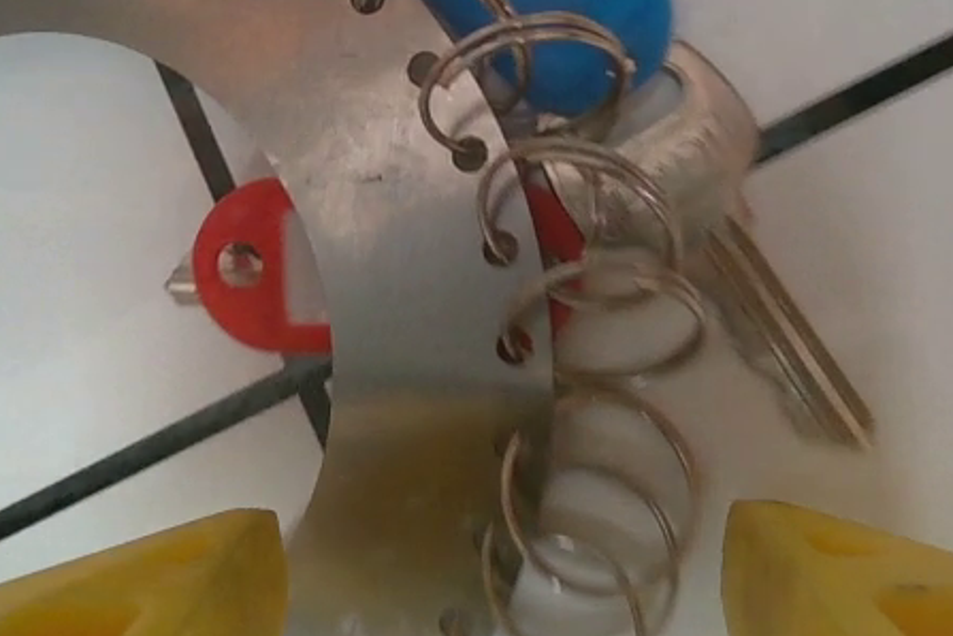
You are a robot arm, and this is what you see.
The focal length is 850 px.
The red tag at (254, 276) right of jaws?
No
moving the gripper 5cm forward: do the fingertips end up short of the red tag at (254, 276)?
No
